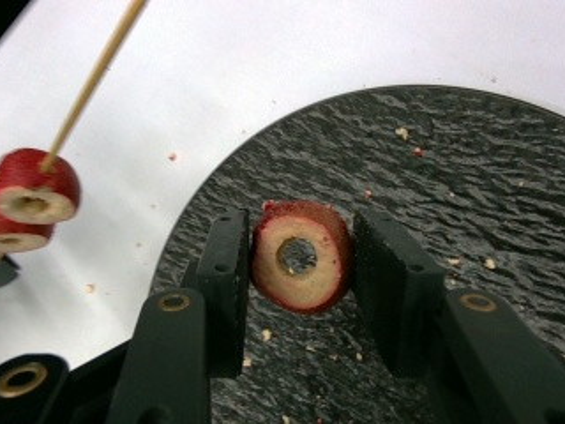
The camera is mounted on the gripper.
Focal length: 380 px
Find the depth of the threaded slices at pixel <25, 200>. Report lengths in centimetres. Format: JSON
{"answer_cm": 13.5}

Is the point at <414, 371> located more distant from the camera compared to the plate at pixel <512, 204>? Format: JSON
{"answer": false}

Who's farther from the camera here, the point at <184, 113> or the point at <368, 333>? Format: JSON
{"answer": "point at <184, 113>"}

